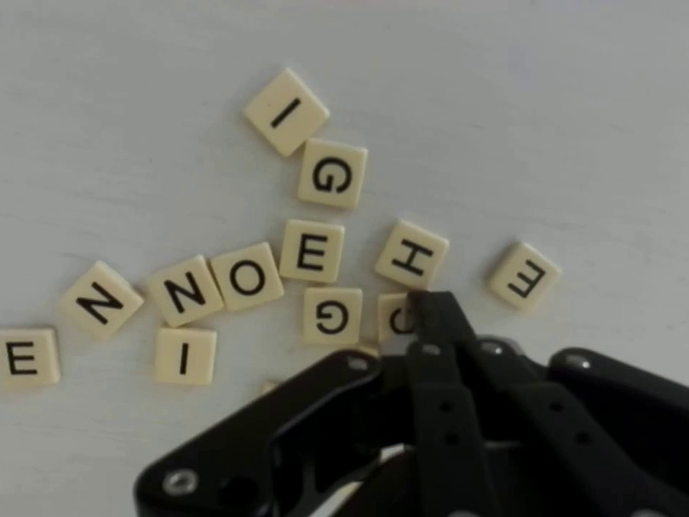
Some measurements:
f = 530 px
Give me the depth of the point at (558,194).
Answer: Roughly 0.171 m from the viewpoint.
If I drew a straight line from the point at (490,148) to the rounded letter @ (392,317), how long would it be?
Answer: I get 0.062 m.
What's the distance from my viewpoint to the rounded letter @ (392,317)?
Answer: About 0.174 m.
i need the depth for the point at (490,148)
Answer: I'd estimate 0.165 m.
